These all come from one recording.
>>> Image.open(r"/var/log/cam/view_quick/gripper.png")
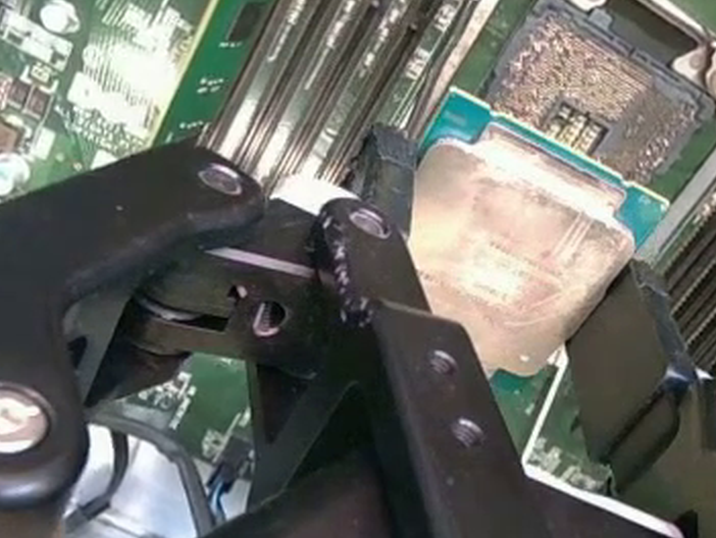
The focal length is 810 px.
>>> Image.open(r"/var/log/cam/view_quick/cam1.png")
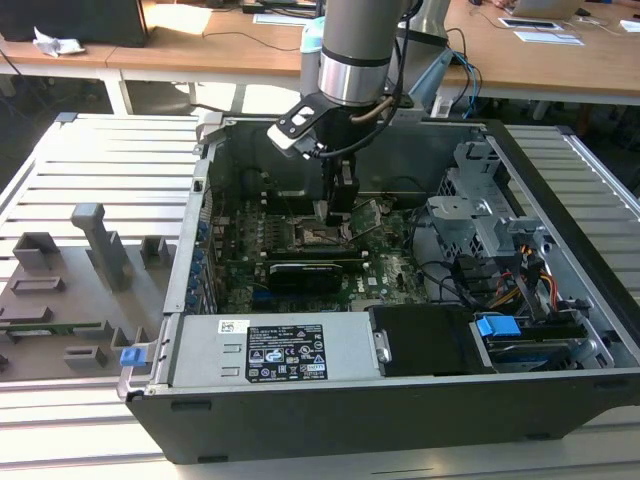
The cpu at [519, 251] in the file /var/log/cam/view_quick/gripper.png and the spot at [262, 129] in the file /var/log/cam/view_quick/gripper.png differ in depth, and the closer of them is the cpu at [519, 251] in the file /var/log/cam/view_quick/gripper.png.
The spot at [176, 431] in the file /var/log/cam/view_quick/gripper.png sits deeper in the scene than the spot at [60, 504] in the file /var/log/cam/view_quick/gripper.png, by 8 inches.
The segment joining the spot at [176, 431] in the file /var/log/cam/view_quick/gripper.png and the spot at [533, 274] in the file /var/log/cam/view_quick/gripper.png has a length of 6 inches.
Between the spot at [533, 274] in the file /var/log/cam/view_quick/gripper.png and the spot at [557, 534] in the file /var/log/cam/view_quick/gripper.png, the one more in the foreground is the spot at [557, 534] in the file /var/log/cam/view_quick/gripper.png.
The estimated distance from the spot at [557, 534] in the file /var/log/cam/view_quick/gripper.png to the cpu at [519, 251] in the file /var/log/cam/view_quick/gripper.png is 3 inches.
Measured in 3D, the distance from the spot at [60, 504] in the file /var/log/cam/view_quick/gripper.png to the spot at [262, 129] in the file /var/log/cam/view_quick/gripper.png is 6 inches.
